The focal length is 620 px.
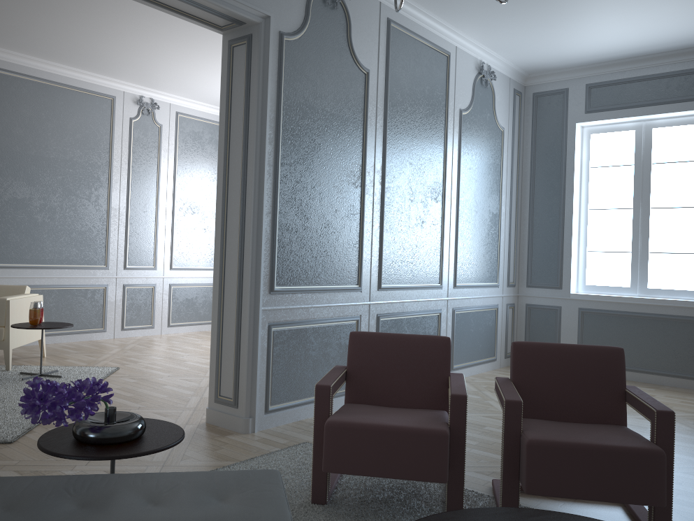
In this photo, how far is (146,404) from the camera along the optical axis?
3.84m

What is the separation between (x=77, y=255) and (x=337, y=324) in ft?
12.0

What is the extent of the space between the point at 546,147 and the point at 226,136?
3.48 meters

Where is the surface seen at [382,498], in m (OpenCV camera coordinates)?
(0.14, 0.93, 2.45)

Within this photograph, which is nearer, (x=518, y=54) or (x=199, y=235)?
(x=518, y=54)

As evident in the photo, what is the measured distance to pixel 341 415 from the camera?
232 centimetres

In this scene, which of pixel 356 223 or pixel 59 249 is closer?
pixel 356 223

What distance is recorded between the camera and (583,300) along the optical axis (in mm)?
5551

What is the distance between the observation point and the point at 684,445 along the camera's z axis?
3.39m

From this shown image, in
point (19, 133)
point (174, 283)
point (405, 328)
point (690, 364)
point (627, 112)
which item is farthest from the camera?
point (174, 283)

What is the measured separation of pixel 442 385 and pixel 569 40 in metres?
3.49

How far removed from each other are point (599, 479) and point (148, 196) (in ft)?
19.4

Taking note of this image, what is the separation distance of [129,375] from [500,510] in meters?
3.58

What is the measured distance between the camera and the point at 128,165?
22.0 feet

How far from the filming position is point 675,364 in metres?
5.08

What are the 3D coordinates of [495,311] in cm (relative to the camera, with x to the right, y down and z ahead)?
(134, 46, 558)

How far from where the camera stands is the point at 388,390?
2.67 meters

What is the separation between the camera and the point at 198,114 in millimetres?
7404

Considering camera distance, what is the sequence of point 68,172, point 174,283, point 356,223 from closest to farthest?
point 356,223
point 68,172
point 174,283

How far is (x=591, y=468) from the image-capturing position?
6.78ft

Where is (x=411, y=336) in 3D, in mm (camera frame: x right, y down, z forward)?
(284, 329, 2713)

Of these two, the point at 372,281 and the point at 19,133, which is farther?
the point at 19,133

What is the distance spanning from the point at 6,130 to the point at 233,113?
11.3ft
